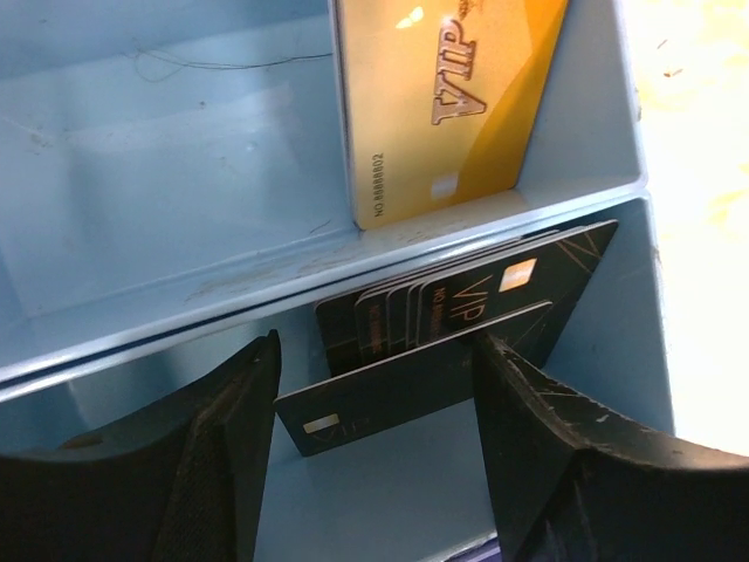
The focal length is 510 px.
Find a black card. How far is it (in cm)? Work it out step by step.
Location: (471, 293)
Edge pixels: (419, 312), (601, 253)
Size in the image = √((601 − 419)² + (312 − 253)²) = 191 px
Physical size ≈ 5.0 cm
Distance from the camera = focal length × physical size ÷ size in the image = 510 × 5.0 ÷ 191 = 13.4 cm
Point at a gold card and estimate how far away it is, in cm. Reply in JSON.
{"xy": [444, 59], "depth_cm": 11.8}
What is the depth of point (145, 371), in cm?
16.8
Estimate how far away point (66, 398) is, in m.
0.161
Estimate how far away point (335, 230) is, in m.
0.172
